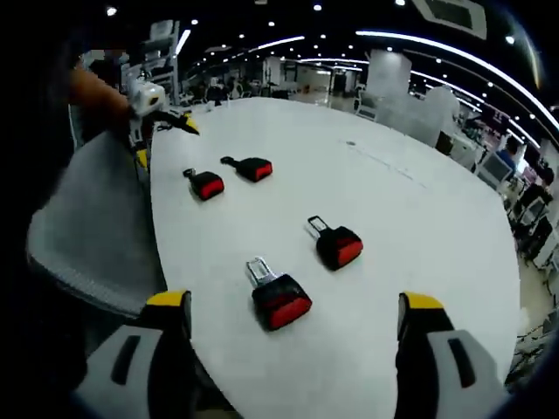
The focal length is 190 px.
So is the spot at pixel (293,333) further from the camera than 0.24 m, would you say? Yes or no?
No.
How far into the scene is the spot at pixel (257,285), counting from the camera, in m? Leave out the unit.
0.21
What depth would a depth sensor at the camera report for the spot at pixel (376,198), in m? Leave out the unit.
0.36
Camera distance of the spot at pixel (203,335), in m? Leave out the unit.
0.16
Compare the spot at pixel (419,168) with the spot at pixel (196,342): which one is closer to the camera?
spot at pixel (196,342)
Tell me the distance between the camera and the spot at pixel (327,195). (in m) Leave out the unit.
0.36
